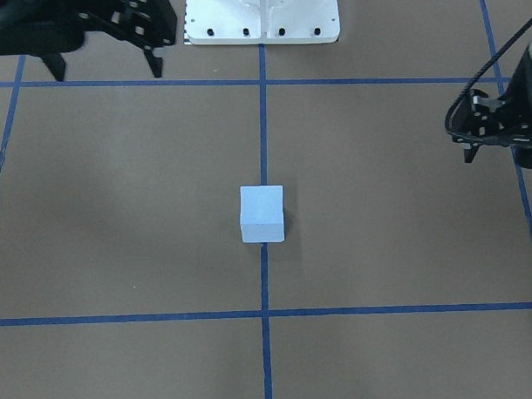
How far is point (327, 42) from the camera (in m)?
1.032
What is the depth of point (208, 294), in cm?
84.4
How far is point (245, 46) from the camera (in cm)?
101.9
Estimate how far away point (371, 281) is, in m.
0.862
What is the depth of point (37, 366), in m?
0.791
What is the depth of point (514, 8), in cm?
109.2
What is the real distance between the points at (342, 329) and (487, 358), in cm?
20.1
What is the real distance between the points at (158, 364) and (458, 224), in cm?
47.8
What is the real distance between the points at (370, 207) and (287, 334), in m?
0.233
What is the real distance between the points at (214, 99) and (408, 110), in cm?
31.7
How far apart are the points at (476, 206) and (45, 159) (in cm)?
66.2
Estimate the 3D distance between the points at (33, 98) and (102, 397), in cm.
50.0
